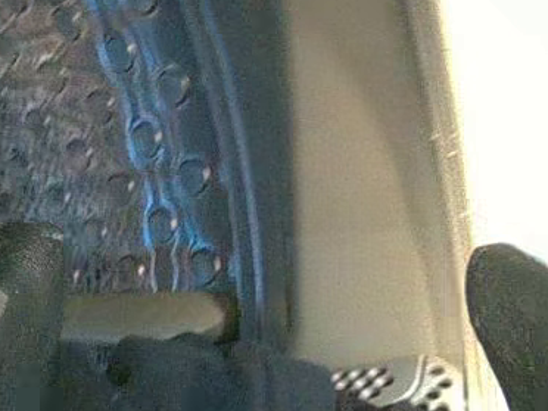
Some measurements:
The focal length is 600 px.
Query: Give me the range from the camera to the spot at pixel [192, 145].
(A) 14.3 in (B) 9.8 in
Result: A
Query: Quick sanity check: the spot at pixel [394, 41] more than 5 in out from the camera?
(A) No (B) Yes
Result: B
Query: Estimate depth: the spot at pixel [447, 246].
(A) 8.8 in (B) 5.5 in
Result: A
